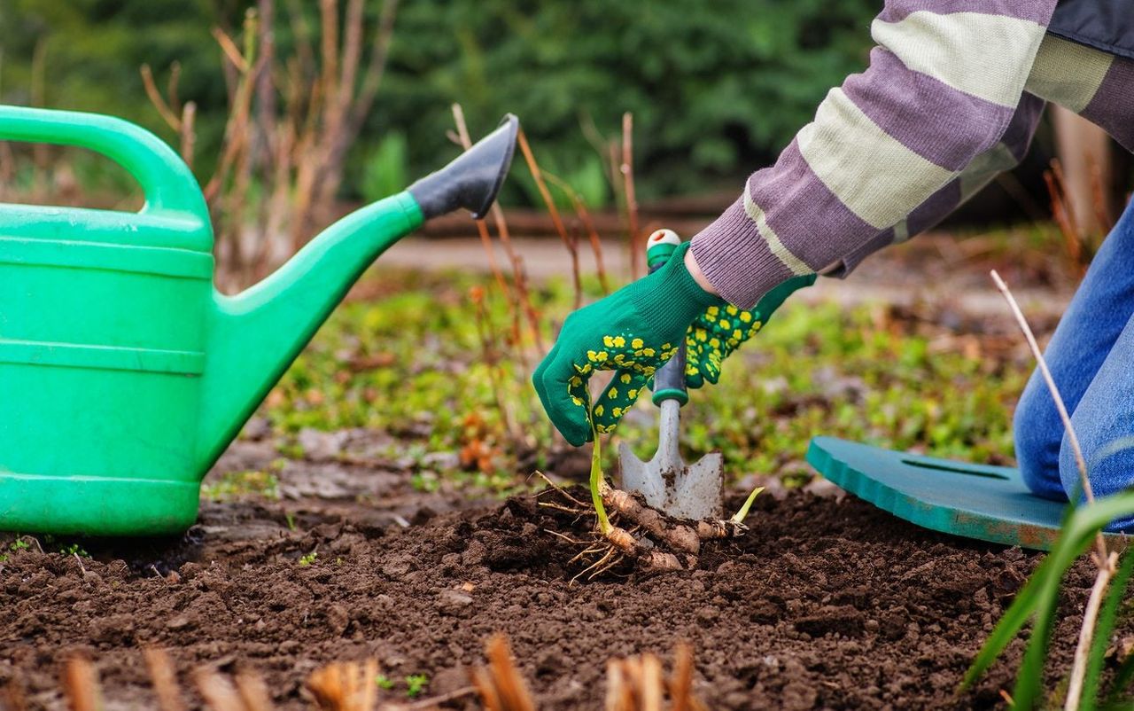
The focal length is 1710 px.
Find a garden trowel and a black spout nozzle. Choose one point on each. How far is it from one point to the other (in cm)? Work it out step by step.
Garden trowel: at (668, 463), depth ≈ 146.9 cm
Black spout nozzle: at (469, 175), depth ≈ 152.4 cm
Offset in the image plane ≈ 30.7 cm
Depth offset = 152.4 - 146.9 = 5.5 cm
Total distance = √(offset in the image plane² + depth offset²) = √(30.7² + 5.5²) = 31.2 cm
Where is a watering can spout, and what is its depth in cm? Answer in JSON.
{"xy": [323, 285], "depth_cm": 152.7}
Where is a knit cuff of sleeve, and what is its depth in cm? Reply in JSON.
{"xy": [738, 259], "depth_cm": 134.6}
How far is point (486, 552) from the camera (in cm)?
140.3
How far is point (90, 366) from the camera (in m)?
1.439
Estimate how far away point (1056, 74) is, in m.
1.390
